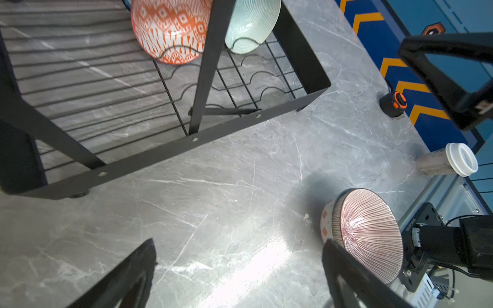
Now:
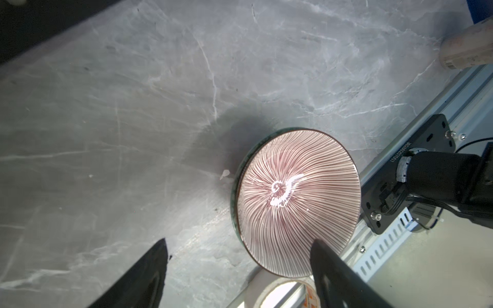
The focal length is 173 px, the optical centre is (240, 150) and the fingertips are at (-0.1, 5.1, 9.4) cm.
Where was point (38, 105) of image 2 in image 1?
[220, 156]
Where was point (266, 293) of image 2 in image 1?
out of view
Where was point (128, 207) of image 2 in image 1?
[252, 227]
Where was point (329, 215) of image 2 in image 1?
[381, 250]
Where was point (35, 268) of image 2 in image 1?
[193, 259]
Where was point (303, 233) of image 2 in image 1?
[366, 264]
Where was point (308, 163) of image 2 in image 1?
[362, 214]
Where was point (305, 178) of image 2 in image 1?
[360, 225]
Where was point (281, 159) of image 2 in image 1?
[345, 209]
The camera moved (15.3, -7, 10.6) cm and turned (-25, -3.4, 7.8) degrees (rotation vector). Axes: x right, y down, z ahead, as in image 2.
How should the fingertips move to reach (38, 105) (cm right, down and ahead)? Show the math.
Match in image 1: (220, 156)
Lens distortion: small
Corrected for the turn = (220, 156) rotated by (25, 3.4, -7.8) degrees = (225, 79)
Shift in x = 225 − 38 = 187 px
Pixels from centre = 225 − 240 = -15 px
Depth = (focal length × move right − pixels from centre × move ahead) / shift = (173 × 15.3 − (-15) × 10.6) / 187 = (2646.9 − (-159)) / 187 = 2805.9 / 187 = 15.0 cm
Right of the camera ≈ -17.5 cm
Down from the camera ≈ -3.7 cm
From the fingertips = (right, down, depth) − fingertips = (-17.5, -3.7, 15.0) − (-0.1, 5.1, 9.4) = (-17.4, -8.8, 5.6) cm
Between the fingers? no
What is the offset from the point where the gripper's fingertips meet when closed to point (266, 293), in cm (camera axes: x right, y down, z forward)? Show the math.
Match in image 1: out of view, so can't triangulate
Depth by eye ≈ 19.4 cm
Right of the camera ≈ 3.0 cm
Down from the camera ≈ 15.0 cm
From the fingertips = (right, down, depth) − fingertips = (3.0, 15.0, 19.4) − (-0.1, 5.1, 9.4) = (3.1, 9.9, 10.0) cm
Between the fingers? no
